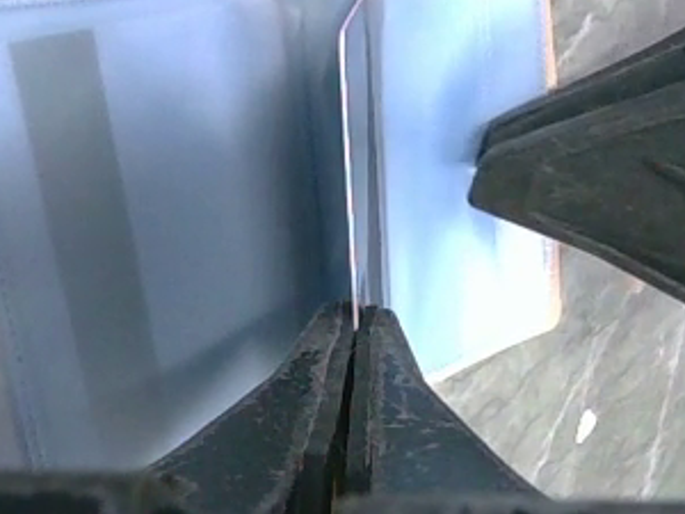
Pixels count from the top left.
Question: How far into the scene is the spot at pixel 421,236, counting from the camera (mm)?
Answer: 197mm

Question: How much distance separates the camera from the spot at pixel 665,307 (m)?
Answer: 0.286m

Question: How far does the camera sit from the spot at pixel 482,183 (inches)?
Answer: 7.1in

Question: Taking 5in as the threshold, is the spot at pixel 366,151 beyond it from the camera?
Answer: yes

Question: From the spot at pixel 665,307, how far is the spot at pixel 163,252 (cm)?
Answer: 18.8cm

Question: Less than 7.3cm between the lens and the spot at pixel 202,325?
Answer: no

